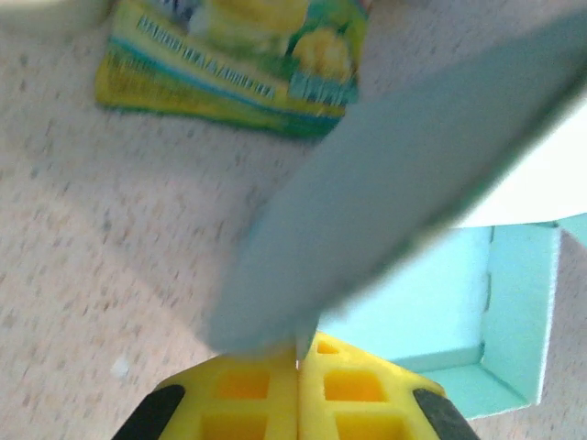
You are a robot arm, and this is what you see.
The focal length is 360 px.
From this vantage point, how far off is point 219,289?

About 7.6in from the camera.

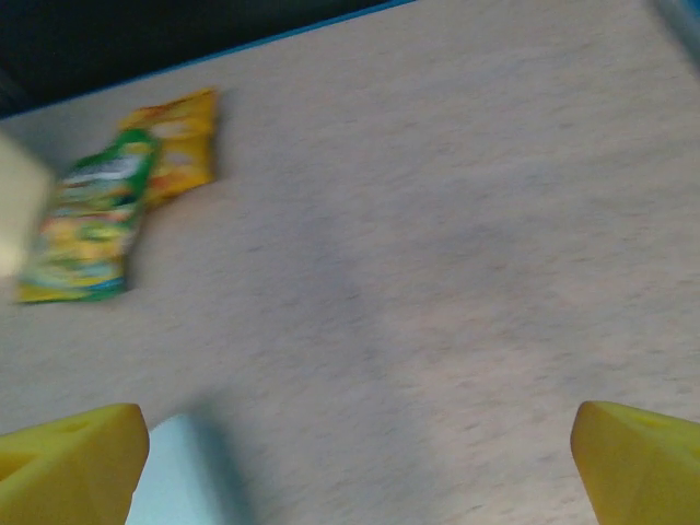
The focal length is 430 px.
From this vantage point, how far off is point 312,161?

About 16.1in from the camera.

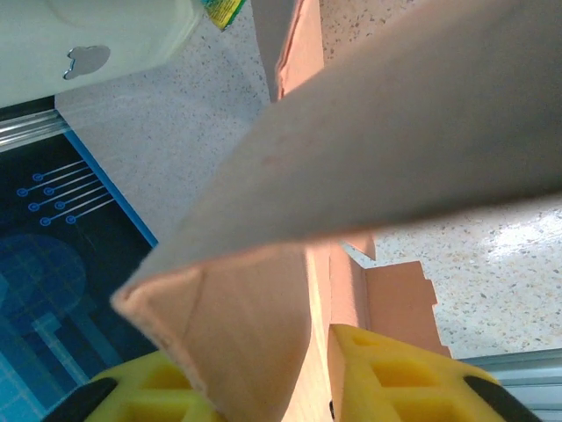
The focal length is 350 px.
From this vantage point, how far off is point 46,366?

About 22.6in from the camera.

